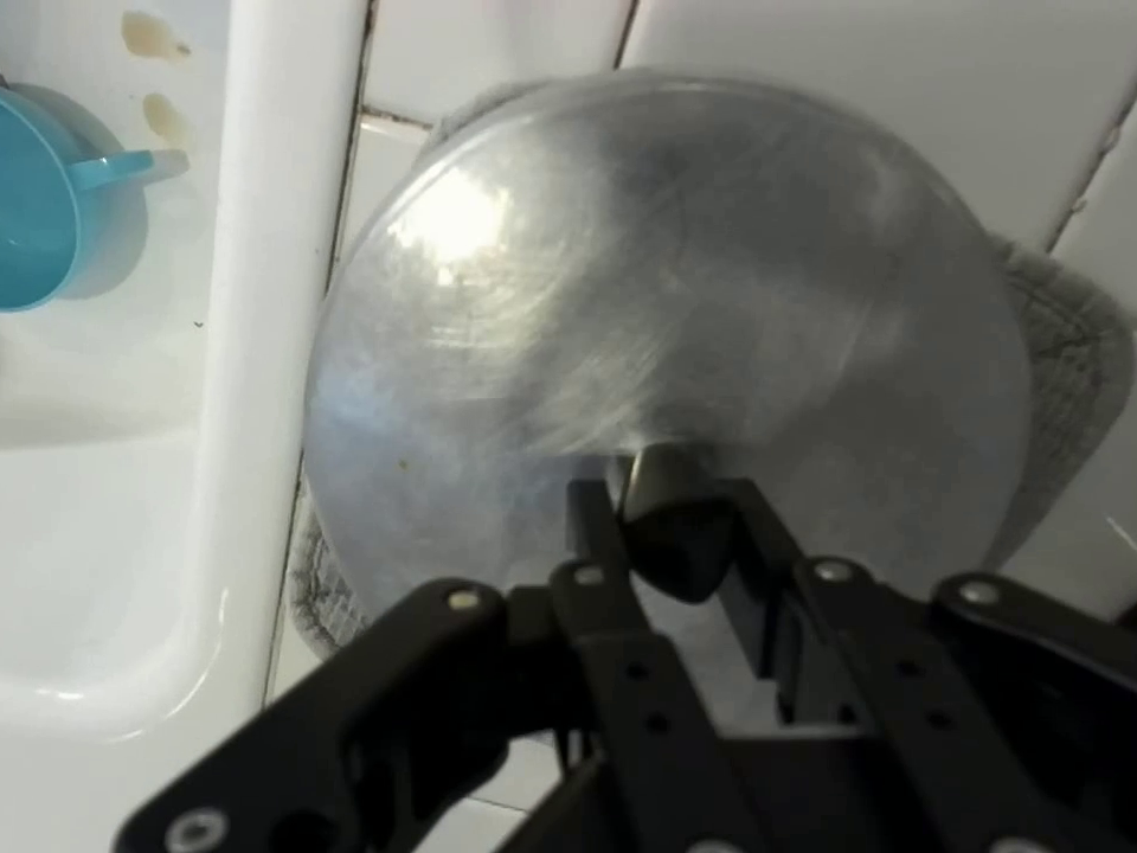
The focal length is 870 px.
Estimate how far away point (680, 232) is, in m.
0.160
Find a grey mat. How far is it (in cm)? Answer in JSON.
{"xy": [1073, 369], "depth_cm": 20.5}
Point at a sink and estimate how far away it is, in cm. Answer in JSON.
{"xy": [268, 357], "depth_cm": 23.4}
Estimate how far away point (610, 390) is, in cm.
17.2
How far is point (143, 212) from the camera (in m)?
0.411
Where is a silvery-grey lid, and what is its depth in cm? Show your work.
Position in the image: (697, 273)
Edge pixels: (314, 351), (1015, 322)
Span in pixels = √((1015 − 314)² + (351 − 322)²) = 702 px
Actual span ≈ 13.8 cm
Distance from the camera = focal length × actual span / span in pixels = 870 × 13.8 / 702 = 17.1 cm
